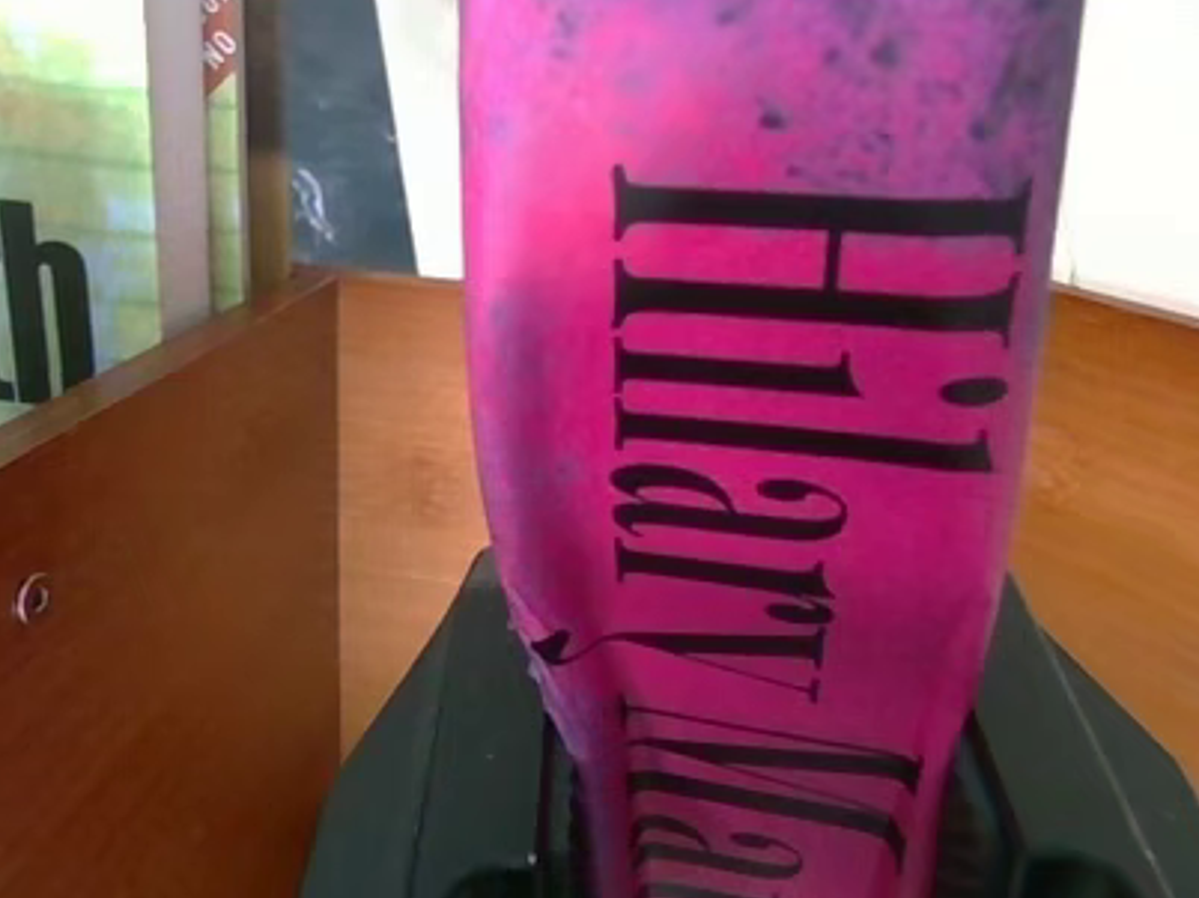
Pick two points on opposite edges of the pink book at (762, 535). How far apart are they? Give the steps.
True size ≈ 2.7 cm
Edge pixels: (493, 531), (1009, 539)
Size in the image = √((1009 − 493)² + (539 − 531)²) = 516 px
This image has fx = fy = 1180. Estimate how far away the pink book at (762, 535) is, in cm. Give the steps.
Depth = focal length × true size ÷ size in the image = 1180 × 2.7 ÷ 516 = 6.2 cm
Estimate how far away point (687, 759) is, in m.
0.066
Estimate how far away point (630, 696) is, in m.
0.065
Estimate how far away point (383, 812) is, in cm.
6.4
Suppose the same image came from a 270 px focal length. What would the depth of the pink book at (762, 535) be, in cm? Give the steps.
Depth = focal length × true size ÷ size in the image = 270 × 2.7 ÷ 516 = 1.4 cm
